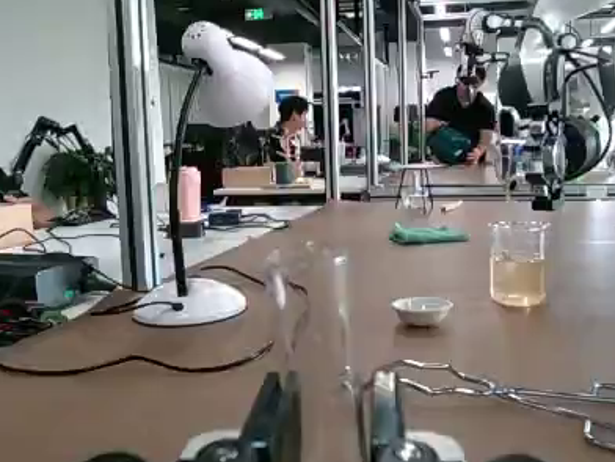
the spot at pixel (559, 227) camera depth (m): 1.33
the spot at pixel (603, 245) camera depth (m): 1.09
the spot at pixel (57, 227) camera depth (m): 1.74
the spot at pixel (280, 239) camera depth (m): 1.35
